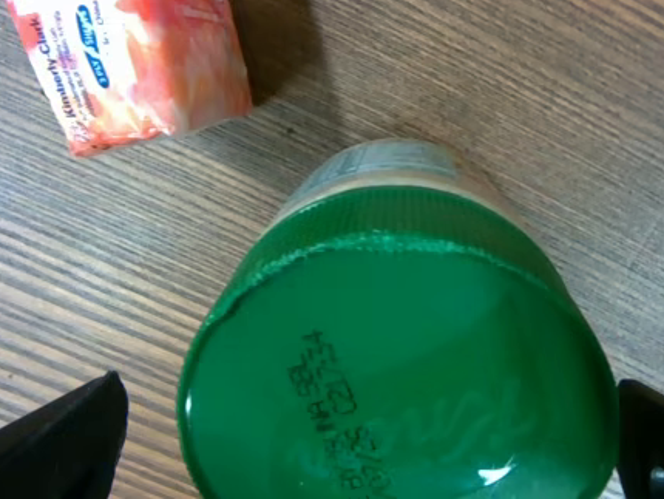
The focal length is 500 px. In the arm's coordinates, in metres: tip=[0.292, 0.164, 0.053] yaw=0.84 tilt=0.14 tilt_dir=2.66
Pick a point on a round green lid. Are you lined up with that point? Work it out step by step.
Round green lid: at (397, 376)
Spot straight below the gripper: (366, 403)
Error right in the image ≈ 0.006 m
Error up in the image ≈ 0.017 m
Image right, in the arm's axes = (cos(yaw), sin(yaw)) = (cos(0.84), sin(0.84)) = (0.667, 0.745)
Image up, in the arm's axes = (-sin(yaw), cos(yaw)) = (-0.745, 0.667)
Move = error right × image right + error up × image up = 0.006 × (0.667, 0.745) + 0.017 × (-0.745, 0.667) = (-0.009, 0.016) m
New position = tip + move = (0.292, 0.164) + (-0.009, 0.016) = (0.283, 0.180) m
Distance to move = √((-0.009)² + 0.016²) = 0.018 m
Lined up (within 0.02 m)? 0.018 < 0.02, so yes
